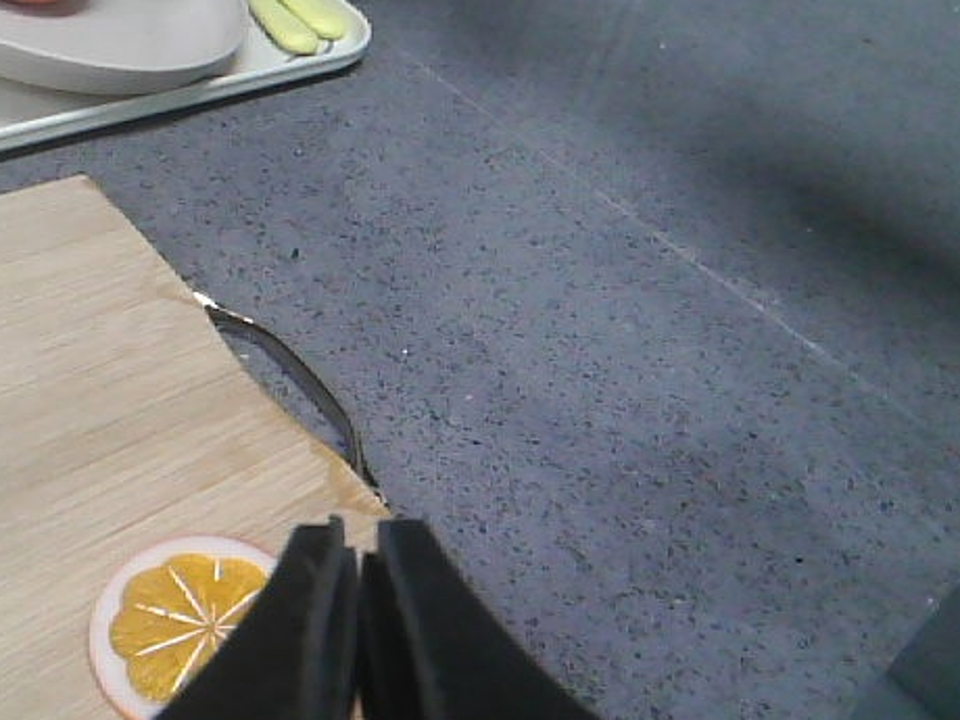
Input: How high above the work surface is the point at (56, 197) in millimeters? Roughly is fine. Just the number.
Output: 16
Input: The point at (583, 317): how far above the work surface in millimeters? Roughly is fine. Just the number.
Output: 0
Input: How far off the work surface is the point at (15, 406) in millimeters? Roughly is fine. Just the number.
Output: 15
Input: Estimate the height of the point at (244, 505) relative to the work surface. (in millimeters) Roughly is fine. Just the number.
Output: 16
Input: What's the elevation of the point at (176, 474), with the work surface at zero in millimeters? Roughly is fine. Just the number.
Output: 16
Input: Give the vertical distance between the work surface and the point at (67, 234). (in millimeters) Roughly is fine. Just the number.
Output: 16
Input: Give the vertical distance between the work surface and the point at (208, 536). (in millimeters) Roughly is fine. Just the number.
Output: 17
